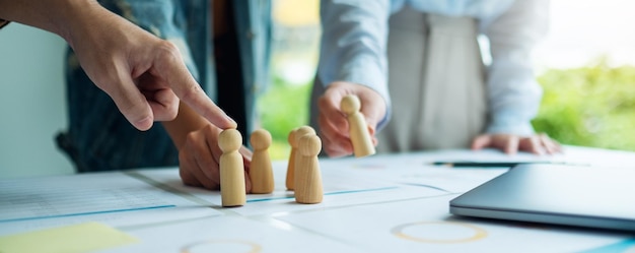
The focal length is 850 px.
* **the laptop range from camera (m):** 0.721
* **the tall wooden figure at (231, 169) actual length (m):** 0.069
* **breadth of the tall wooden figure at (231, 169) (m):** 0.021
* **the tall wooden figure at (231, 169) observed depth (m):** 0.774
